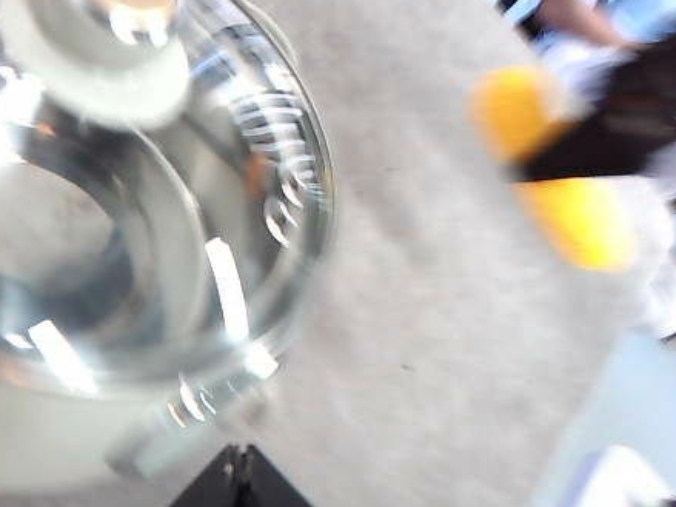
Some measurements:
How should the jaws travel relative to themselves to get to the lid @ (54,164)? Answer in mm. Move the gripper 98 millimetres to the left, 23 millimetres up and 265 millimetres forward.
